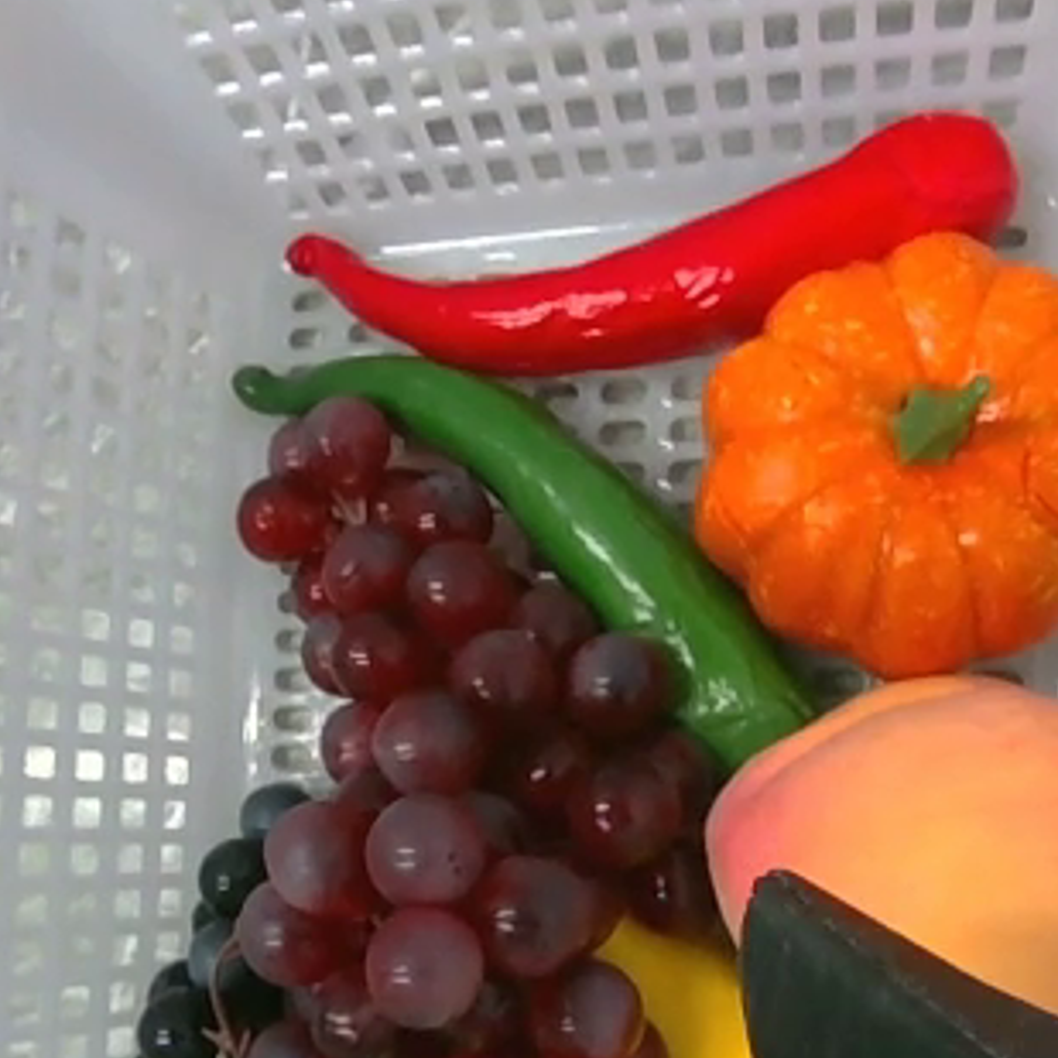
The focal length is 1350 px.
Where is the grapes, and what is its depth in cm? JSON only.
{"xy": [453, 809], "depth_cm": 23.4}
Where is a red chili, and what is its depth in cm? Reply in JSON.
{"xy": [710, 244], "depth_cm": 27.3}
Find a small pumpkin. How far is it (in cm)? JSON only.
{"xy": [922, 450], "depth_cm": 23.1}
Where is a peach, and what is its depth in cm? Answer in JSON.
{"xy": [950, 844], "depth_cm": 21.0}
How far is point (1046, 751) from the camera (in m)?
0.21
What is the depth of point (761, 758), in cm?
24.7
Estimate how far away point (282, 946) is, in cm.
24.7
